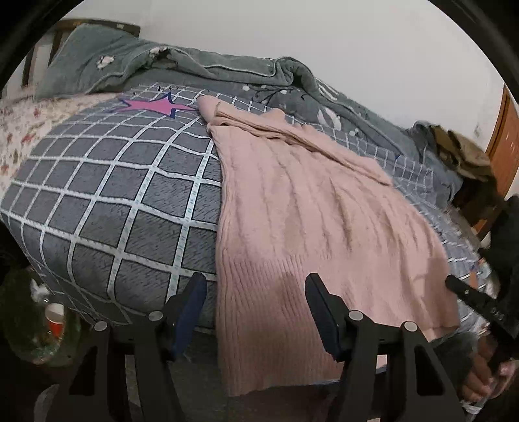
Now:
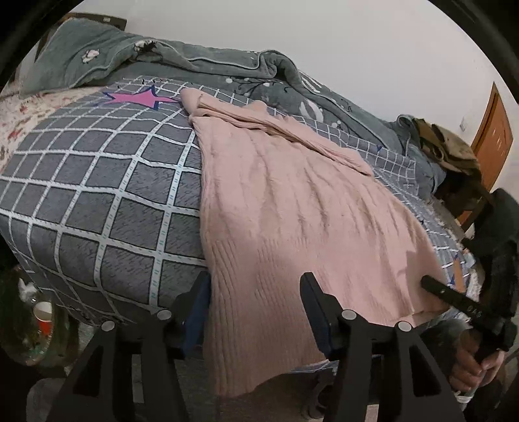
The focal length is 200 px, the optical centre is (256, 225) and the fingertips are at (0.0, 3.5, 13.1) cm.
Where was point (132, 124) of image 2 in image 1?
[148, 132]
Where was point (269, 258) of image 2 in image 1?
[292, 275]
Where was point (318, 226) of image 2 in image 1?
[342, 241]
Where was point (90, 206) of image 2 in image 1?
[105, 217]
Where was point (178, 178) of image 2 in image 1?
[197, 190]
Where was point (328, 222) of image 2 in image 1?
[351, 236]
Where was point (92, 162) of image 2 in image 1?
[107, 171]
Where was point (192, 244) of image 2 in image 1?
[210, 259]
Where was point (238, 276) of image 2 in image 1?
[258, 293]
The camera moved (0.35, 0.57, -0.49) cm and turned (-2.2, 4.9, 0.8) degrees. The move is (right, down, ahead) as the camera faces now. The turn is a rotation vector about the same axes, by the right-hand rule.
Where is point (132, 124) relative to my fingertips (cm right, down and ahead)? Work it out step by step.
Same point in image 1: (148, 132)
Lens distortion: too large to triangulate
Depth by eye ≈ 17.2 cm
Right of the camera ≈ -14.0 cm
Down from the camera ≈ -11.5 cm
From the fingertips = (right, down, depth) - fingertips = (-14.0, -11.5, 17.2) - (0.0, 3.5, 13.1) = (-14.0, -15.0, 4.1) cm
Between the fingers? no
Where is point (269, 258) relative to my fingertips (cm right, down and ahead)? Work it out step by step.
Same point in image 1: (292, 275)
Lens distortion: small
With the camera's turn undone = (292, 275) rotated by (2.2, -4.9, -0.8) degrees = (275, 266)
Disparity in y = 266 - 258 = 8 px, too small to triangulate
Depth by eye ≈ 13.7 cm
Right of the camera = (x - centre x) · depth / focal length = (269 - 256) · 13.7 / 200 = 0.9 cm
Down from the camera = (y - centre y) · depth / focal length = (258 - 225) · 13.7 / 200 = 2.3 cm
From the fingertips = (right, down, depth) - fingertips = (0.9, 2.3, 13.7) - (0.0, 3.5, 13.1) = (0.9, -1.2, 0.6) cm
Between the fingers? maybe
